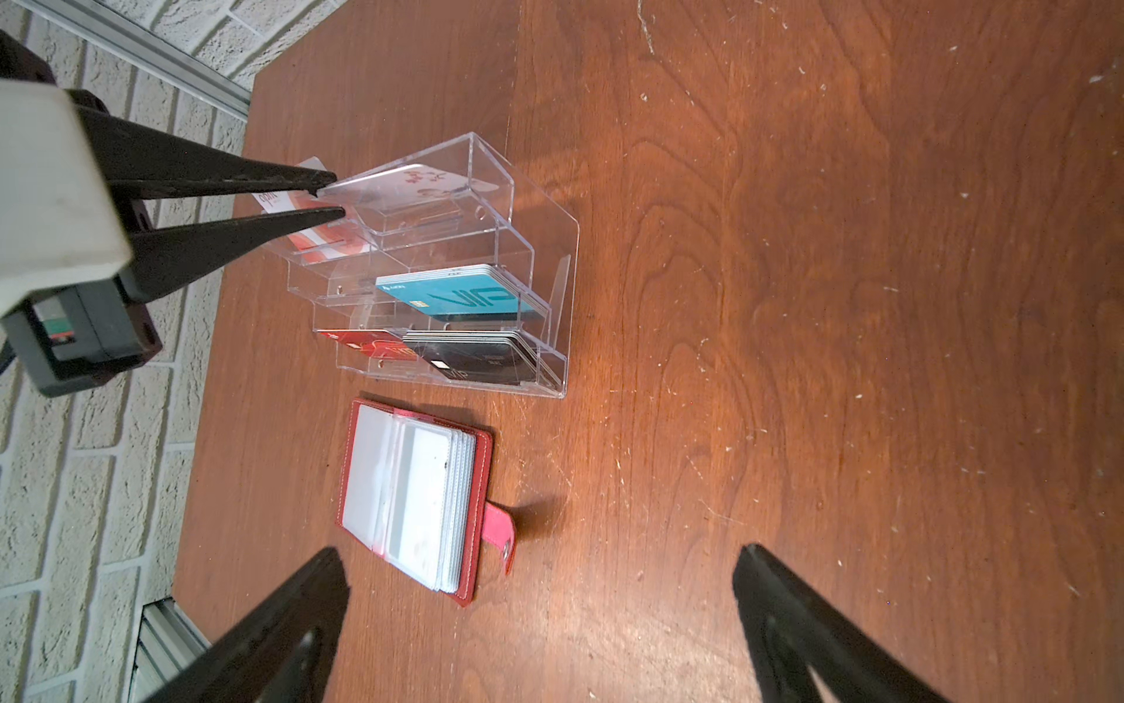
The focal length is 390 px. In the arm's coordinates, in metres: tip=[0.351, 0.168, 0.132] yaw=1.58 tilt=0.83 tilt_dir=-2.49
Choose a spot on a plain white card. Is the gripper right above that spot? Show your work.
Plain white card: at (419, 487)
Going straight down, the gripper lands at: (674, 486)
Offset right in the picture: about -0.168 m
Offset up in the picture: about -0.012 m
Picture right, in the arm's axes = (cos(yaw), sin(yaw)) = (cos(1.58), sin(1.58)) = (-0.009, 1.000)
Picture up, in the arm's axes = (-sin(yaw), cos(yaw)) = (-1.000, -0.009)
Move = offset right * picture right + offset up * picture up = -0.168 * (-0.009, 1.000) + (-0.012) * (-1.000, -0.009) = (0.014, -0.168) m
New position = tip + move = (0.351, 0.168) + (0.014, -0.168) = (0.365, 0.000) m
Distance to move = sqrt(0.014^2 + (-0.168)^2) = 0.169 m
Lined up (within 0.02 m)? 0.169 >= 0.02, so no
